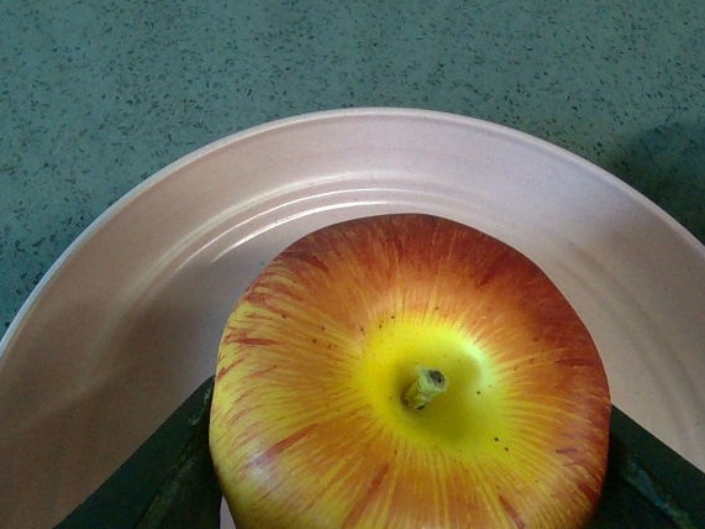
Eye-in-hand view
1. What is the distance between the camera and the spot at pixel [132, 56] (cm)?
Estimated at 19.5 centimeters.
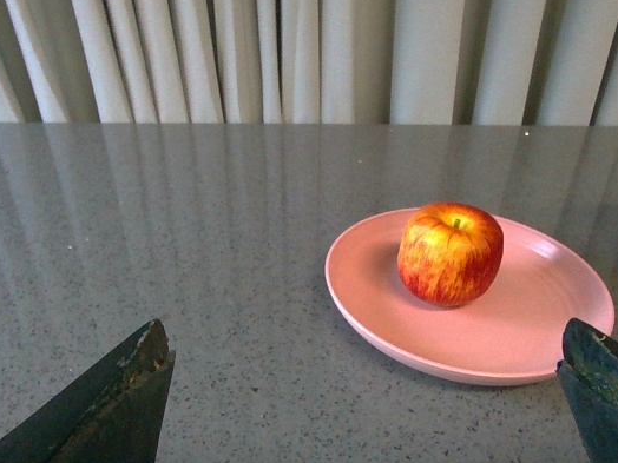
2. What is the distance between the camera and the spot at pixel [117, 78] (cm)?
Estimated at 68.8 centimeters.
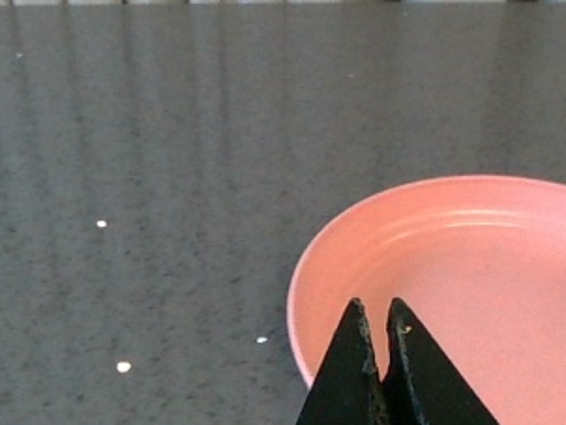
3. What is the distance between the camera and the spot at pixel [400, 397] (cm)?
Estimated at 8.0 centimeters.
